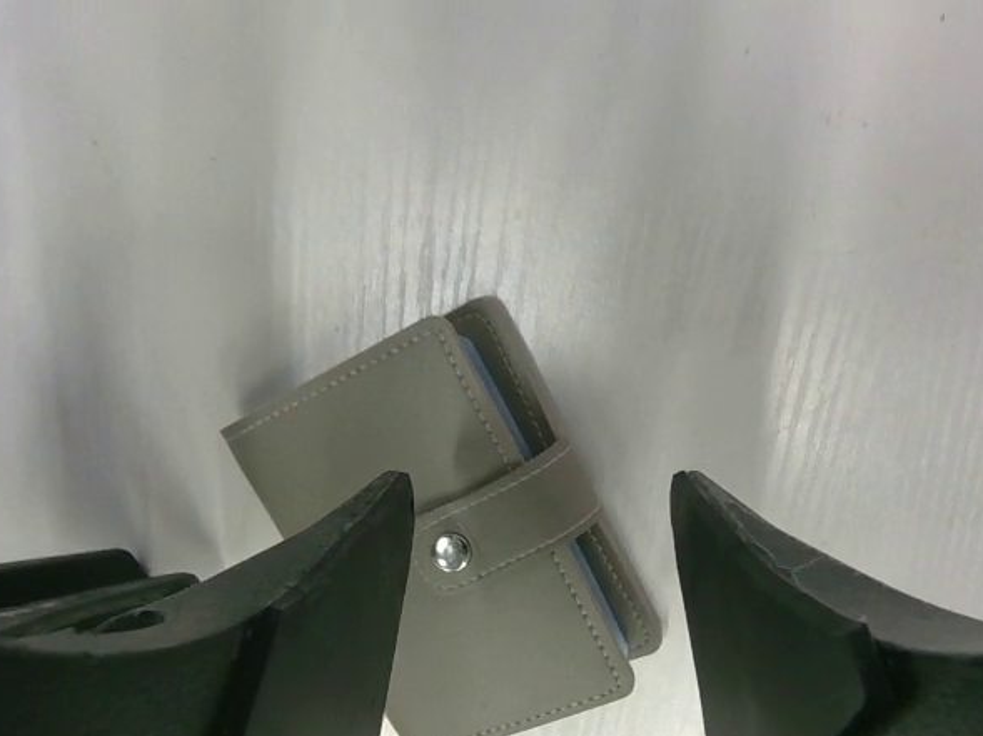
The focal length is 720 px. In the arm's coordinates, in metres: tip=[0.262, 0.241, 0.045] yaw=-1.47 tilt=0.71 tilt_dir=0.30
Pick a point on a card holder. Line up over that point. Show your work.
Card holder: pixel (528, 625)
Where the gripper would land: (556, 455)
Gap right in the image ≈ -0.006 m
Gap up in the image ≈ -0.044 m
Image right, in the arm's axes = (cos(yaw), sin(yaw)) = (cos(-1.47), sin(-1.47)) = (0.101, -0.995)
Image up, in the arm's axes = (-sin(yaw), cos(yaw)) = (0.995, 0.101)
Move = gap right * image right + gap up * image up = -0.006 * (0.101, -0.995) + (-0.044) * (0.995, 0.101) = (-0.044, 0.002) m
New position = tip + move = (0.262, 0.241) + (-0.044, 0.002) = (0.218, 0.243) m
Distance to move = sqrt((-0.044)^2 + 0.002^2) = 0.044 m
Lined up already (within 0.02 m)? 0.044 >= 0.02, so no
